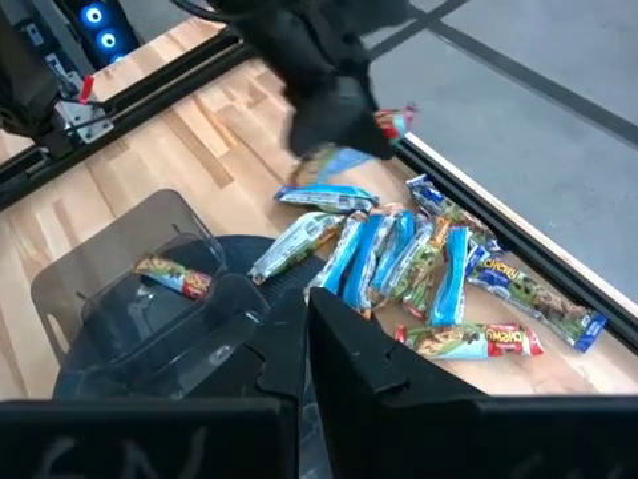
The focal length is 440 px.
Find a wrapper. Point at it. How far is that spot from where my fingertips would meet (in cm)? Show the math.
Where the fingertips would meet: at (314, 311), depth ≈ 10.9 cm
Wrapper: at (465, 341), depth ≈ 42.0 cm
Forward = object depth - fingertip depth = 42.0 - 10.9 = 31.1 cm
Right of the fingertips ≈ 17.7 cm
Down from the fingertips ≈ 8.3 cm
Total distance = sqrt(forward^2 + right^2 + down^2) = sqrt(31.1^2 + 17.7^2 + 8.3^2) = 36.7 cm
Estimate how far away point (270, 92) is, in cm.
67.5
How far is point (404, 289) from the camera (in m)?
0.433
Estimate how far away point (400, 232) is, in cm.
48.2
